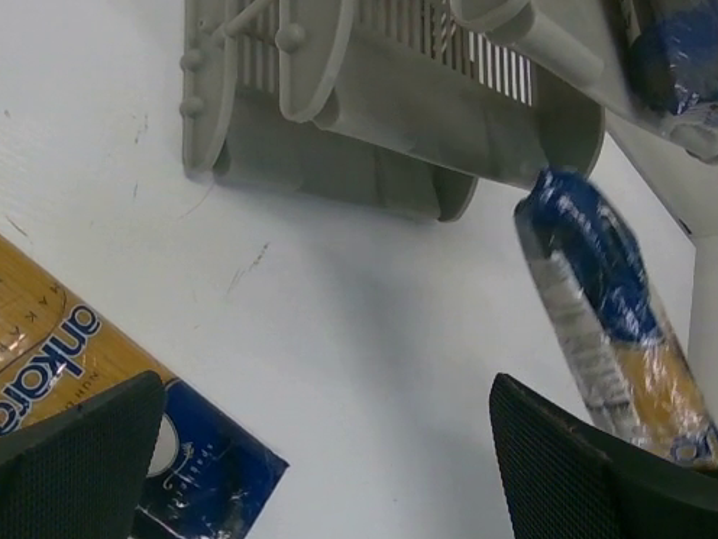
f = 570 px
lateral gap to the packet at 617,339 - right: 14 centimetres
